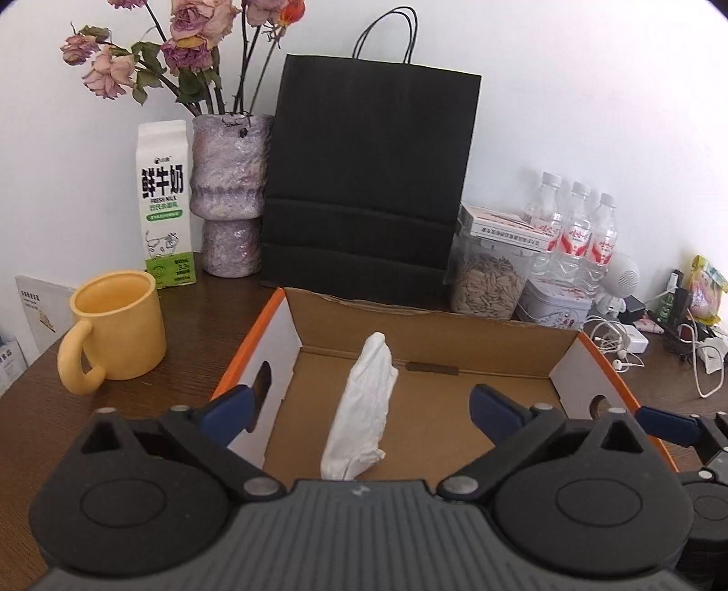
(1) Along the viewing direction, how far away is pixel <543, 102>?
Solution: Maybe 42.1 centimeters.
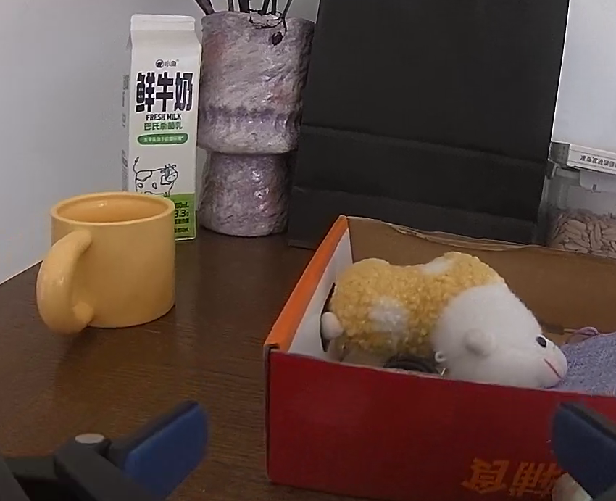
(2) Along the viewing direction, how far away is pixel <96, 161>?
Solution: Maybe 73.2 centimeters.
